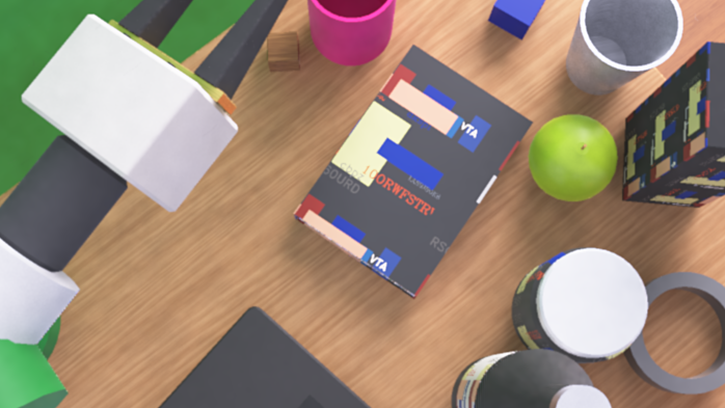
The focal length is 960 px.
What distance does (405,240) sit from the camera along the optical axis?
79.9cm

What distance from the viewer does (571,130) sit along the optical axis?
0.780 metres

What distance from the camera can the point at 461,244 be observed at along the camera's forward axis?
82.6 centimetres

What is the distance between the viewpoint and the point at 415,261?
0.796m

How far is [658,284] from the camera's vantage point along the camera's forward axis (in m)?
0.799

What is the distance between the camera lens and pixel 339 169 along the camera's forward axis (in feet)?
2.653

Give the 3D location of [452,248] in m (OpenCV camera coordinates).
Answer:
(0.078, 0.039, 0.826)

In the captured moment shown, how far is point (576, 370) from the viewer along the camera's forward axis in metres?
0.612

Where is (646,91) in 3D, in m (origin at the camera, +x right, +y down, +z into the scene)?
(0.253, -0.100, 0.854)

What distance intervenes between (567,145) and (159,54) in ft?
1.271

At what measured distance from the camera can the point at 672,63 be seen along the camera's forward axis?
5.600 feet

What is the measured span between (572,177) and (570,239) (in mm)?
75

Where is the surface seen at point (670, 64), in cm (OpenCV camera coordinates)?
(54.9, -24.8, 170.7)

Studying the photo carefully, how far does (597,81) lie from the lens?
2.642ft
